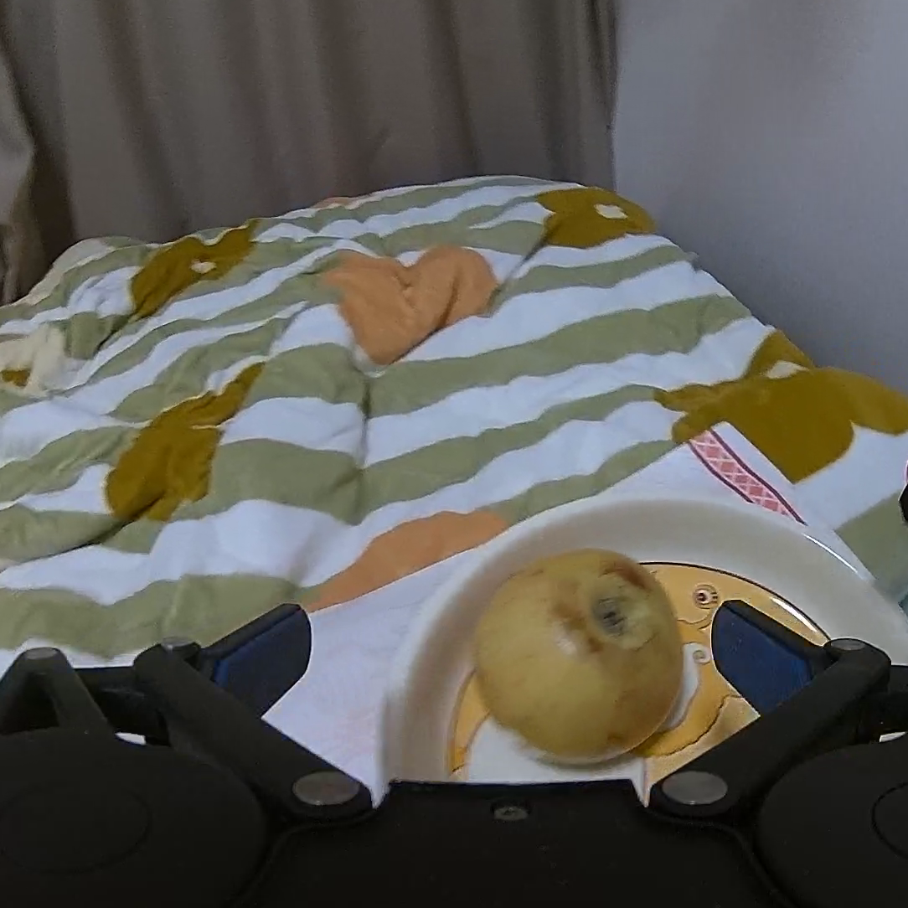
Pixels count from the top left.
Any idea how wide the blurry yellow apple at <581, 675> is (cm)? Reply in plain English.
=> The span of the blurry yellow apple at <581, 675> from edge to edge is 6.7 cm.
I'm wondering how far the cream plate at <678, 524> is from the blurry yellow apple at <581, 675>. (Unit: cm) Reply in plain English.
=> The real-world distance between the blurry yellow apple at <581, 675> and the cream plate at <678, 524> is approximately 10.3 cm.
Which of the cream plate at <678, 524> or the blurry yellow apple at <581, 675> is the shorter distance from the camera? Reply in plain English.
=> Depth-wise, of the cream plate at <678, 524> and the blurry yellow apple at <581, 675>, the nearer is the blurry yellow apple.
